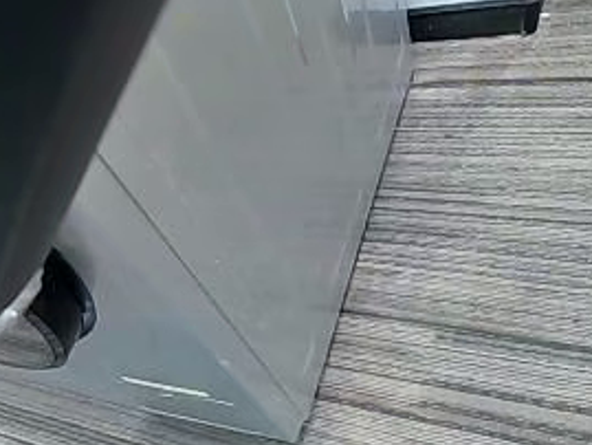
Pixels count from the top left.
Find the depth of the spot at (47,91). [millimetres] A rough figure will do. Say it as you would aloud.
sixty millimetres
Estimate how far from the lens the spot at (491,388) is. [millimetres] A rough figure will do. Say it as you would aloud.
seven hundred thirty-nine millimetres
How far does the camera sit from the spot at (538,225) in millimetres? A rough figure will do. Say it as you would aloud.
eight hundred thirty-four millimetres
